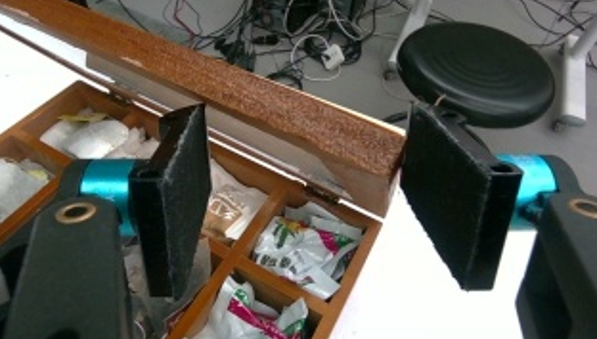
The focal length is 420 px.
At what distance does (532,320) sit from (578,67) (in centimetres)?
171.7

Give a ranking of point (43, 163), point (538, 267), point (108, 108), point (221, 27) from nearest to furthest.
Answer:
point (538, 267) < point (43, 163) < point (108, 108) < point (221, 27)

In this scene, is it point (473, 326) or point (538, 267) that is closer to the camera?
point (538, 267)

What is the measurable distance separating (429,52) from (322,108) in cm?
79.8

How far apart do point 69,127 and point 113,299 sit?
11.36 inches

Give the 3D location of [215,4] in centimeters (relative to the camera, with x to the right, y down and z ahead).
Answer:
(-36.3, -71.5, 176.4)

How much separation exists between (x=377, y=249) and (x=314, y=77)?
49.08 inches

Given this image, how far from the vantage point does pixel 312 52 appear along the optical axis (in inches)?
61.36

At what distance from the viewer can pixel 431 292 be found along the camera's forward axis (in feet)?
0.95

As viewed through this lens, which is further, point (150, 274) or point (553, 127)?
point (553, 127)

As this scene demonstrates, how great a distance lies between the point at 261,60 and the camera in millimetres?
1538

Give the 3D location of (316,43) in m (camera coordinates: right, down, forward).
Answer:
(0.067, -0.481, 1.577)

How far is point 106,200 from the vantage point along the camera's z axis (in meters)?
0.07

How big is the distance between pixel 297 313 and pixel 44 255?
17.3 cm

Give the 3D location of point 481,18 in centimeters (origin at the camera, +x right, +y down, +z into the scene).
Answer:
(76.6, -63.8, 177.8)

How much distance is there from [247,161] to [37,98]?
244 mm

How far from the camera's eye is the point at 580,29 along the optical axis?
1775 millimetres

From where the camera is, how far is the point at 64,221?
2.68 inches

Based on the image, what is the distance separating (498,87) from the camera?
801 millimetres

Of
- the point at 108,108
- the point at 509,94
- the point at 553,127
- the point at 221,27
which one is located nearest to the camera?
the point at 108,108

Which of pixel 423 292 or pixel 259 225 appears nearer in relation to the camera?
pixel 259 225

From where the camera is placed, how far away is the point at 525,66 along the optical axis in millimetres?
848

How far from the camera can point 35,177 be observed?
0.26m
